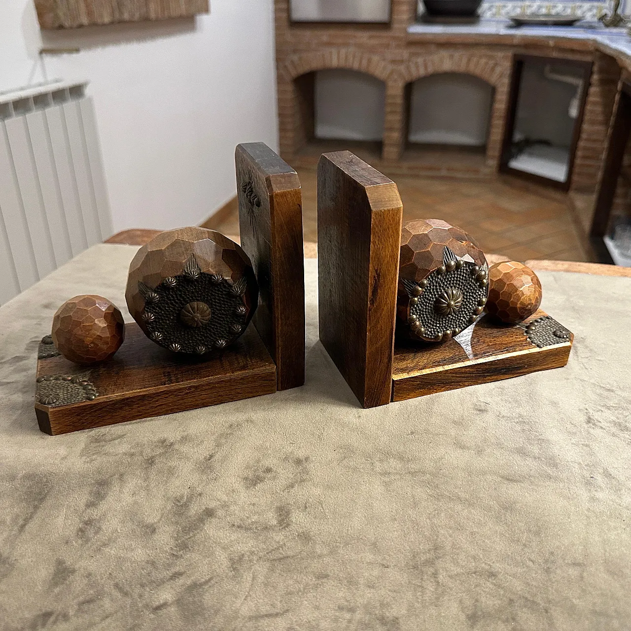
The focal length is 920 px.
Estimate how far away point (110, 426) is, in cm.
56.0
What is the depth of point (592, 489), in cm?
51.8
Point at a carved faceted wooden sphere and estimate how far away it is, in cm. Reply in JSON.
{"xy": [192, 290], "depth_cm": 55.2}
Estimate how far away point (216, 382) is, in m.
0.571
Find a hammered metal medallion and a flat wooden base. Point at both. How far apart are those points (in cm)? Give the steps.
Hammered metal medallion: pixel (195, 310), depth ≈ 55.4 cm
Flat wooden base: pixel (149, 382), depth ≈ 56.2 cm
Offset in the image plane ≈ 5.2 cm
Depth offset = 56.2 − 55.4 = 0.8 cm
Distance = √(offset in the image plane² + depth offset²) = √(5.2² + 0.8²) = 5.3 cm
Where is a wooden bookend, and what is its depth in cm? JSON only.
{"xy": [374, 303], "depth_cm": 54.0}
